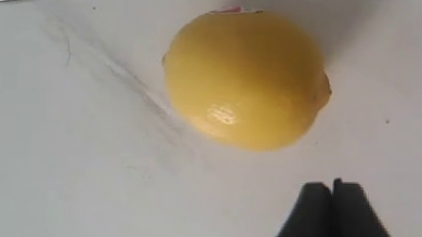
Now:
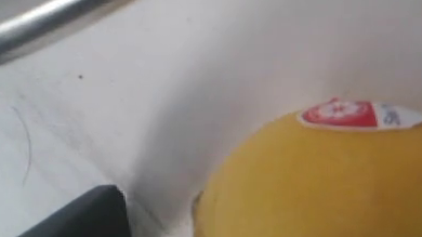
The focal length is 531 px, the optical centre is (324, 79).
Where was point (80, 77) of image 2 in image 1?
[94, 8]
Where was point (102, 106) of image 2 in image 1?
[107, 23]
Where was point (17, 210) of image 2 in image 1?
[64, 81]
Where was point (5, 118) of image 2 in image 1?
[54, 32]
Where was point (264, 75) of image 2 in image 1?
[194, 2]
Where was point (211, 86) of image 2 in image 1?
[166, 9]
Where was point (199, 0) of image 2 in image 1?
out of view
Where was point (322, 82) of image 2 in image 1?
[225, 5]
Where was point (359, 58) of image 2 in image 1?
out of view
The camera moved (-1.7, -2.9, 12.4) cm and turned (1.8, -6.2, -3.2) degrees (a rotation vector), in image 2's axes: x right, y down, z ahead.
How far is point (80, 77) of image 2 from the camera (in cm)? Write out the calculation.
Same point in image 1: (94, 8)
Lens distortion: small
Without the rotation = (94, 8) rotated by (-1.8, 6.2, 3.2) degrees = (164, 17)
Parallax in x = 164 − 80 = 84 px
Pixels from centre = 164 − 324 = -160 px
Depth = (focal length × move right − pixels from centre × move ahead) / parallax = (531 × (-1.7) − (-160) × 12.4) / 84 = (-902.7 − (-1984)) / 84 = 1081.3 / 84 = 12.9 cm
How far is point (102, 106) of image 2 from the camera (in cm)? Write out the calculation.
Same point in image 1: (107, 23)
Lens distortion: small
Without the rotation = (107, 23) rotated by (-1.8, 6.2, 3.2) degrees = (175, 32)
Parallax in y = 32 − 106 = -74 px
Pixels from centre = 32 − 79 = -47 px
Depth = (focal length × move down − pixels from centre × move ahead) / parallax = (531 × (-2.9) − (-47) × 12.4) / (-74) = (-1539.9 − (-582.8)) / (-74) = -957.1 / (-74) = 12.9 cm
